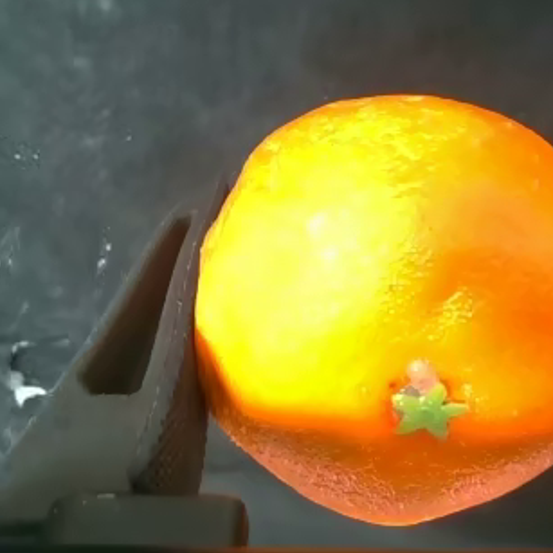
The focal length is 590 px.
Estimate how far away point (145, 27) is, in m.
0.15
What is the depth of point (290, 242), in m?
0.09
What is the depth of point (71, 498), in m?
0.07
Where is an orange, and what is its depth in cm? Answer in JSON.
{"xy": [415, 289], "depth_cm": 8.1}
